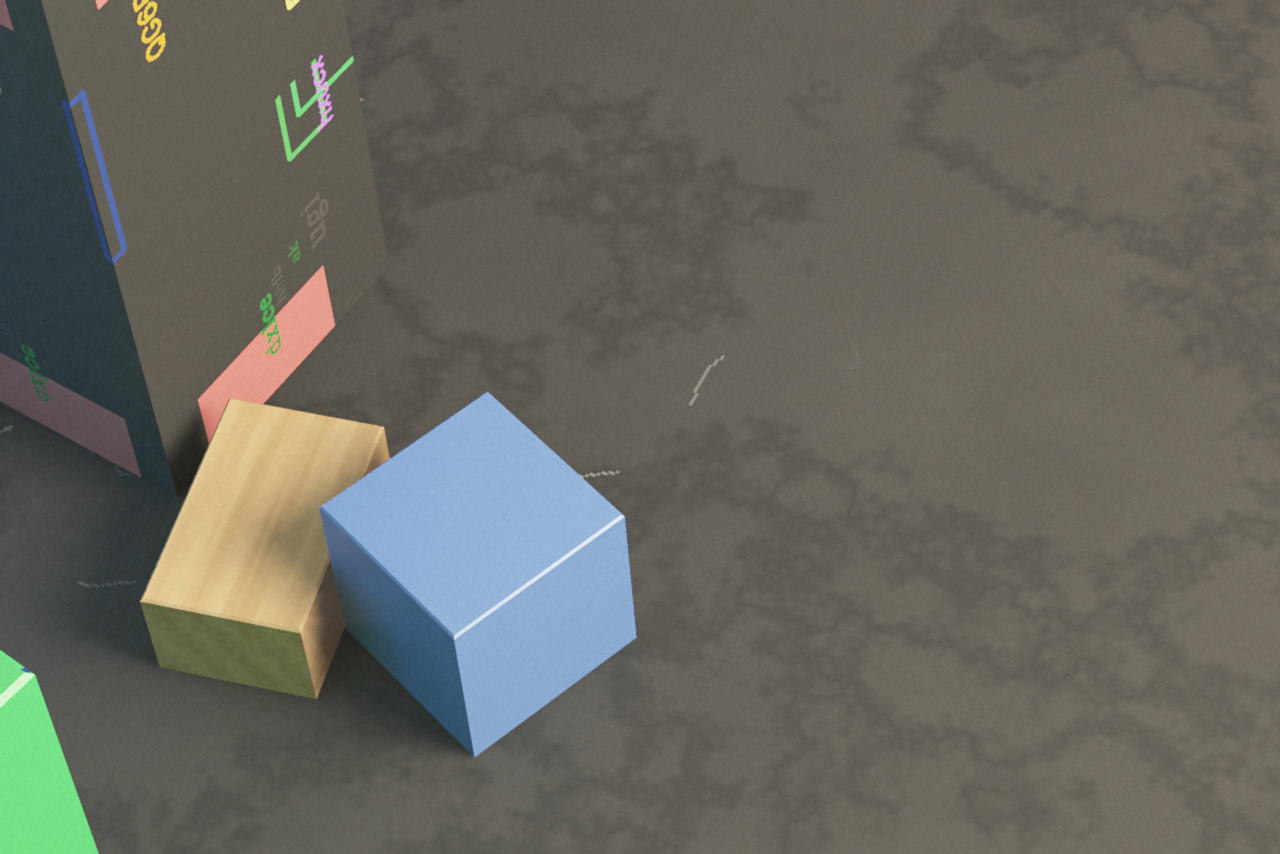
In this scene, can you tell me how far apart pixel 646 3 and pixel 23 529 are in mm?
196

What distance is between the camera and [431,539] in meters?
0.631

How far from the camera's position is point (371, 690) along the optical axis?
0.661 meters

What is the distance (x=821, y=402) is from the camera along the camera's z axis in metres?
0.700

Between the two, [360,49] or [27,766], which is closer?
[27,766]

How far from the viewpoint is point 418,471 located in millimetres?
641

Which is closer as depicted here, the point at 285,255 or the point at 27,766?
the point at 27,766

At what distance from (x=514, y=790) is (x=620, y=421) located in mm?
92

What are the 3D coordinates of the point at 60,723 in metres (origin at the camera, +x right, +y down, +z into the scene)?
(-0.115, 0.059, 0.660)

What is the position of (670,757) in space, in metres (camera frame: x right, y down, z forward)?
(0.006, 0.064, 0.648)

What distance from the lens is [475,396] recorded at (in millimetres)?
706

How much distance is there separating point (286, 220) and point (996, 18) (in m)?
0.183

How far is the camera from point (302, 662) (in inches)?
25.59

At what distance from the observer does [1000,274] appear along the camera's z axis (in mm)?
718

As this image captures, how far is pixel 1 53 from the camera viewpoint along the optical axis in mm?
601

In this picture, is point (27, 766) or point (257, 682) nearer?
point (27, 766)

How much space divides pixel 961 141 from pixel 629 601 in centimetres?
15.2

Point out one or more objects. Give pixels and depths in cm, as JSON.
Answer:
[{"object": "block", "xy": [259, 550], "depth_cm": 65.4}]
